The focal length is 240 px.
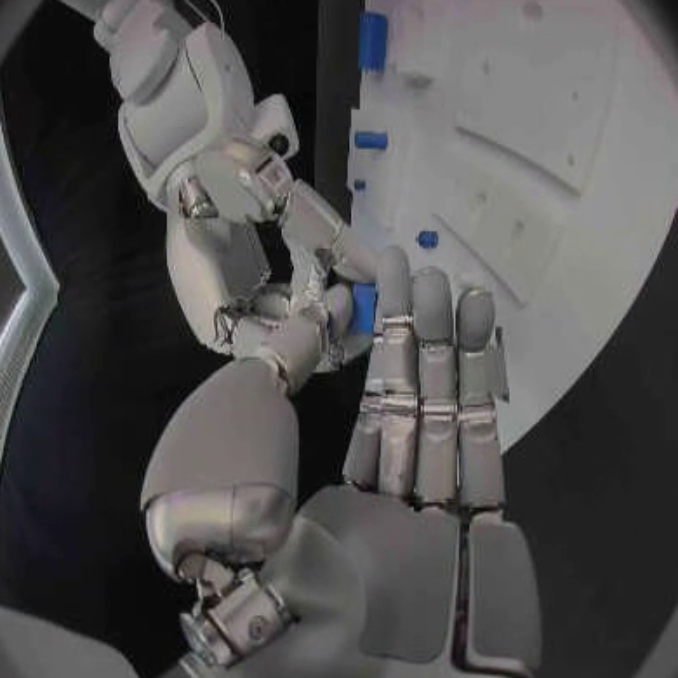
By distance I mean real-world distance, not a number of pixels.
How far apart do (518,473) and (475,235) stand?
0.162 m

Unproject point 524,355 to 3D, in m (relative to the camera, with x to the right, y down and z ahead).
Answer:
(0.133, 0.008, 0.140)

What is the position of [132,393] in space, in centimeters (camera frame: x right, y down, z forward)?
(-81.0, 16.2, 70.5)

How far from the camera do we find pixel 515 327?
0.475ft

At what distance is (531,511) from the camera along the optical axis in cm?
14.0

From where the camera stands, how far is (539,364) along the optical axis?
128mm

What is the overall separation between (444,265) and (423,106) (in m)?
0.129

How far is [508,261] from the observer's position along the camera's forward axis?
0.443 feet

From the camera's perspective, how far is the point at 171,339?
870mm

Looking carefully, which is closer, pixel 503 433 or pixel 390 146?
pixel 503 433

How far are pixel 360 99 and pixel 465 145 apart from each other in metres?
0.229

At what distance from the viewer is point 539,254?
11.0 cm

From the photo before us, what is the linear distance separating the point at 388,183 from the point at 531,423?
249 millimetres

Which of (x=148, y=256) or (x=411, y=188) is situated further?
(x=148, y=256)

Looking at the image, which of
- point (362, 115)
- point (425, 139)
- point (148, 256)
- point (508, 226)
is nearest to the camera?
point (508, 226)

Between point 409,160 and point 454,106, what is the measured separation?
0.077 metres

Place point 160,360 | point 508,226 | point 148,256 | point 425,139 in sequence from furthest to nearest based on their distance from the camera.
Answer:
point 148,256 > point 160,360 > point 425,139 > point 508,226

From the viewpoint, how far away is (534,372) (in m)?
0.133

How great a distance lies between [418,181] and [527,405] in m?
0.194

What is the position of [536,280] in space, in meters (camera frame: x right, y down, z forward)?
(0.125, -0.031, 0.118)

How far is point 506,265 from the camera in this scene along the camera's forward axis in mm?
137

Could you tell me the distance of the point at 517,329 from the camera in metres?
0.143

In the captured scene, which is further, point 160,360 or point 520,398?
point 160,360
